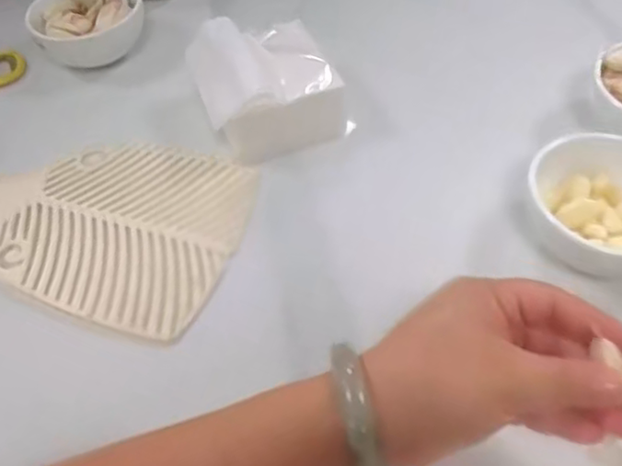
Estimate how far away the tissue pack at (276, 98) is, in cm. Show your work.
Opposite edges: (195, 84), (344, 84)
Physical size ≈ 11.2 cm
Size in pixels = 344 - 195 = 149 px
Focal length ≈ 640 px
Depth = focal length × physical size / size in pixels = 640 × 11.2 / 149 = 48.1 cm
